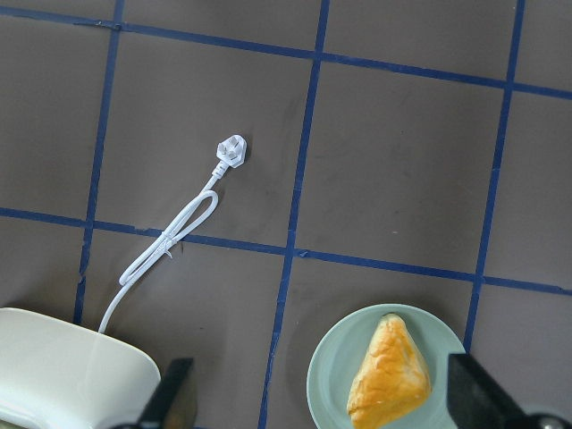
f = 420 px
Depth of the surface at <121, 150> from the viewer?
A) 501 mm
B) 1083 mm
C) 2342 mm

A

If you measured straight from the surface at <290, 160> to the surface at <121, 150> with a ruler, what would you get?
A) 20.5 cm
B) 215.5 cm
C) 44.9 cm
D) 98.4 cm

A

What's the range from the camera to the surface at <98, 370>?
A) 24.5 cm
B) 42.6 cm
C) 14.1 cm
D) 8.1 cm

B

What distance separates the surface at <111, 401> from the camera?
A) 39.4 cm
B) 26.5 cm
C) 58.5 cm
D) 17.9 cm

A

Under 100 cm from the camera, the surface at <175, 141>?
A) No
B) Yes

B

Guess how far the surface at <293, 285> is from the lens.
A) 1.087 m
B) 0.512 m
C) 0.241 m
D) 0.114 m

B

